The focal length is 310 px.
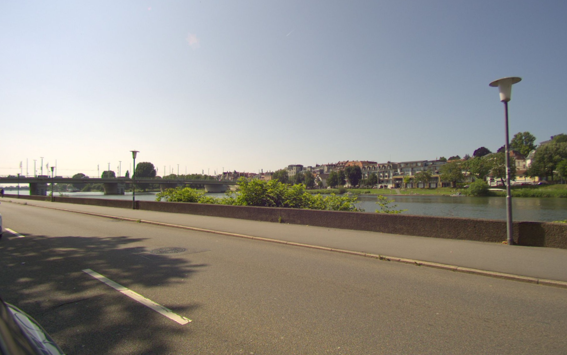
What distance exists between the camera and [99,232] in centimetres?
1078

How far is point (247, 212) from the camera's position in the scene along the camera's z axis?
13.5 metres

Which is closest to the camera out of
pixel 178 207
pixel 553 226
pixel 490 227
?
pixel 553 226

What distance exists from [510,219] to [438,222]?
5.29 ft

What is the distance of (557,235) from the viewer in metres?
6.98

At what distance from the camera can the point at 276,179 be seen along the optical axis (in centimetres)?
1525

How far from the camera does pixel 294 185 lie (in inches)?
537

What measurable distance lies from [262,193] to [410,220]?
22.2ft

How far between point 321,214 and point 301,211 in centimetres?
92

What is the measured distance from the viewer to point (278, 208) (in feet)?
47.8

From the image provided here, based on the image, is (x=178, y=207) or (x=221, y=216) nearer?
(x=221, y=216)

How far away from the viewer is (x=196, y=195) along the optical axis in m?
20.4

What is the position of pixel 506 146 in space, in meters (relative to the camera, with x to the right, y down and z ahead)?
(5.37, -0.72, 7.49)

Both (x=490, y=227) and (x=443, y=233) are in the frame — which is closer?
(x=490, y=227)

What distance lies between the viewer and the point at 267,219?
12750mm

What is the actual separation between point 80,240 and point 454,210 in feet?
37.8

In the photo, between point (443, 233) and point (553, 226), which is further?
point (443, 233)

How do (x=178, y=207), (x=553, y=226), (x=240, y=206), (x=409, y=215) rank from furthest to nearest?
1. (x=178, y=207)
2. (x=240, y=206)
3. (x=409, y=215)
4. (x=553, y=226)

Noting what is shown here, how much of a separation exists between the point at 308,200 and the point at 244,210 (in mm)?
2906

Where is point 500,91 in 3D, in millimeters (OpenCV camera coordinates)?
(5349, -2052, 7660)

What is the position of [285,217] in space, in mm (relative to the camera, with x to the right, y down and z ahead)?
(91, 1533, 12096)

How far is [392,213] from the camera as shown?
1149 centimetres

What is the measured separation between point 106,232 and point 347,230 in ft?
27.2
